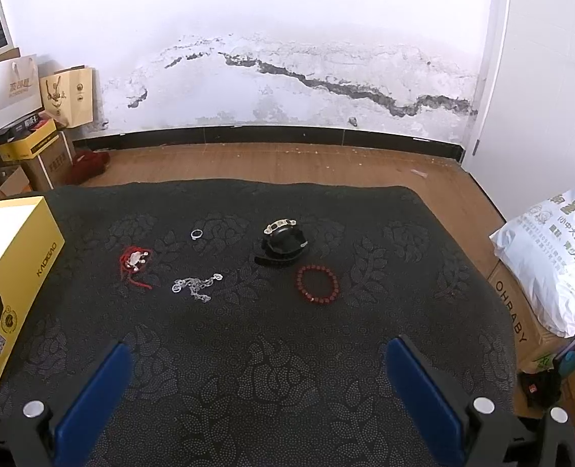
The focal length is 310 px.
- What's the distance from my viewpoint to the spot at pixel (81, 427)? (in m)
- 0.059m
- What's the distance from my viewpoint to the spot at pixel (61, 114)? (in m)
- 1.297m
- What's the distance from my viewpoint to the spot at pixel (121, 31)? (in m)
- 1.211m
